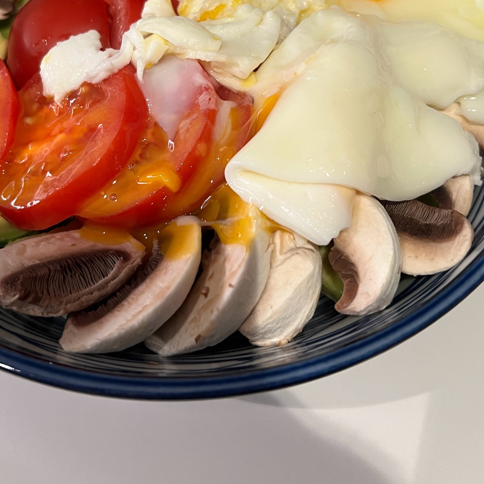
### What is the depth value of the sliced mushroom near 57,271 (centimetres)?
Close to 24.6 cm.

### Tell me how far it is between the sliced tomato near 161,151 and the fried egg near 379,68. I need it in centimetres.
Looks like 7.3 cm.

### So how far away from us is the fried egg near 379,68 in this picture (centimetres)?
It's roughly 26.9 cm from the lens.

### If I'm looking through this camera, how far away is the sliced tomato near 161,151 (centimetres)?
The sliced tomato near 161,151 sits about 26.6 cm away.

